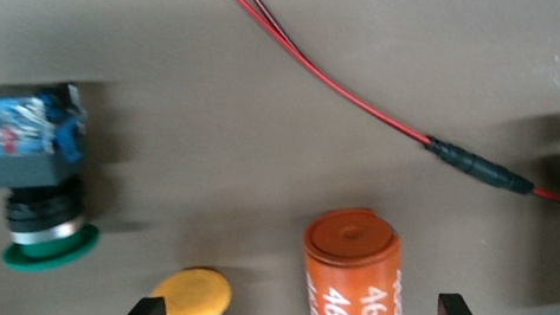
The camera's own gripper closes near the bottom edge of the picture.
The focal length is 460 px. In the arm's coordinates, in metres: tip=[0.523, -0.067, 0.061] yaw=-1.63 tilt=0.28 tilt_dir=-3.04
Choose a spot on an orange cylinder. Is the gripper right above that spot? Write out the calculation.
Orange cylinder: at (352, 250)
Where the gripper would land: (306, 203)
Error right in the image ≈ 0.020 m
Error up in the image ≈ -0.006 m
Image right, in the arm's axes = (cos(yaw), sin(yaw)) = (cos(-1.63), sin(-1.63)) = (-0.059, -0.998)
Image up, in the arm's axes = (-sin(yaw), cos(yaw)) = (0.998, -0.059)
Move = error right * image right + error up * image up = 0.020 * (-0.059, -0.998) + (-0.006) * (0.998, -0.059) = (-0.007, -0.020) m
Target = tip + move = (0.523, -0.067) + (-0.007, -0.020) = (0.516, -0.087) m
Length of the move = sqrt((-0.007)^2 + (-0.020)^2) = 0.021 m
Lined up (within 0.02 m)? 0.021 >= 0.02, so no
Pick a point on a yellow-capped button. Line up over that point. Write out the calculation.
Yellow-capped button: at (197, 295)
Where the gripper would land: (306, 203)
Error right in the image ≈ -0.055 m
Error up in the image ≈ -0.036 m
Image right, in the arm's axes = (cos(yaw), sin(yaw)) = (cos(-1.63), sin(-1.63)) = (-0.059, -0.998)
Image up, in the arm's axes = (-sin(yaw), cos(yaw)) = (0.998, -0.059)
Move = error right * image right + error up * image up = -0.055 * (-0.059, -0.998) + (-0.036) * (0.998, -0.059) = (-0.033, 0.057) m
Target = tip + move = (0.523, -0.067) + (-0.033, 0.057) = (0.490, -0.010) m
Length of the move = sqrt((-0.033)^2 + 0.057^2) = 0.066 m
Lined up already (within 0.02 m)? 0.066 >= 0.02, so no
